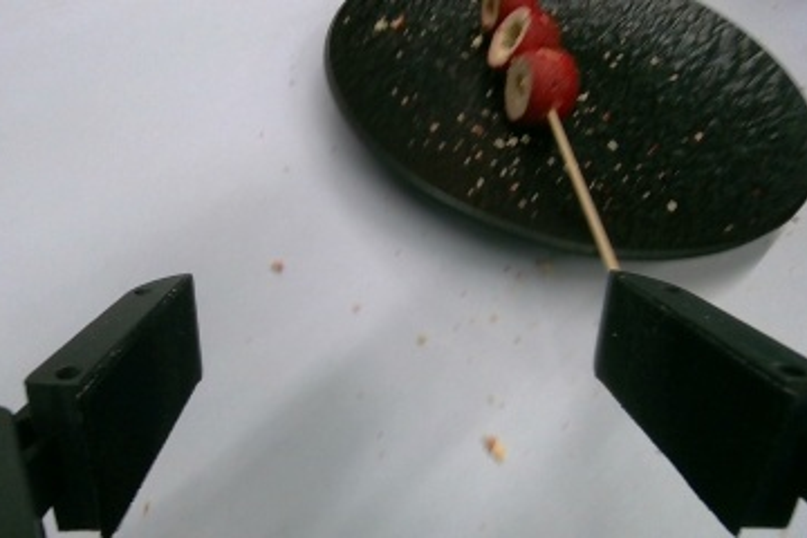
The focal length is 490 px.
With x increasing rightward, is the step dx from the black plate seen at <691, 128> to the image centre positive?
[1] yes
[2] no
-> 2
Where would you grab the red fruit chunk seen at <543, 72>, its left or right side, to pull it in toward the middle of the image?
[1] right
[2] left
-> 2
